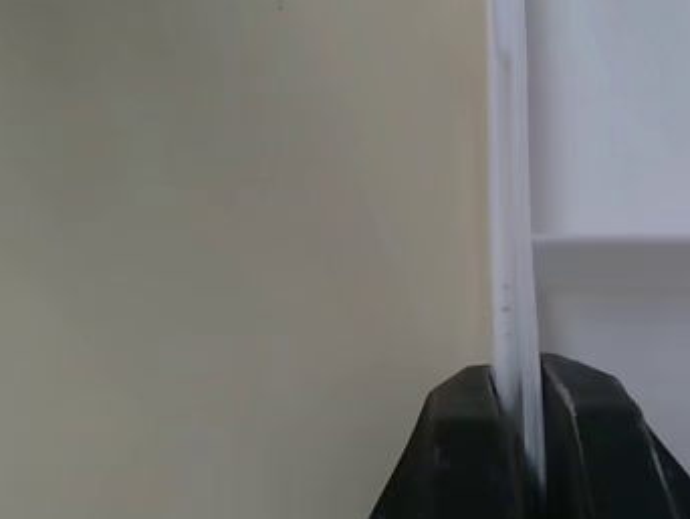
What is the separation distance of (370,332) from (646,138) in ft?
0.176

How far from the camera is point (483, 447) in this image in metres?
0.071

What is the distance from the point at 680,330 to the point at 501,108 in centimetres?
4.3

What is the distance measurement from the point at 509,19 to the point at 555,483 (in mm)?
80

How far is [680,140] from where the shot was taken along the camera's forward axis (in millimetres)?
118

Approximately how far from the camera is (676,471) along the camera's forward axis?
2.61 inches

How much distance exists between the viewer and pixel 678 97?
12.1 centimetres

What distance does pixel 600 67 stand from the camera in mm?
125

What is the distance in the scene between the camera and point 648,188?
0.115 metres

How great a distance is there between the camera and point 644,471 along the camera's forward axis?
0.065 metres

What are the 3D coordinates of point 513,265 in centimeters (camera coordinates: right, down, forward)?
(2.3, 0.1, 10.8)

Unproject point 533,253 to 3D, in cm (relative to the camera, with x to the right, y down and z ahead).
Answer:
(2.6, -0.1, 10.9)

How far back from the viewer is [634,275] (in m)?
0.109

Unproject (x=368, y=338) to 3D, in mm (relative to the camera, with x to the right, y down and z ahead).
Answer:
(3, 10, 103)

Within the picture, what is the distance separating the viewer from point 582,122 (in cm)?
12.0
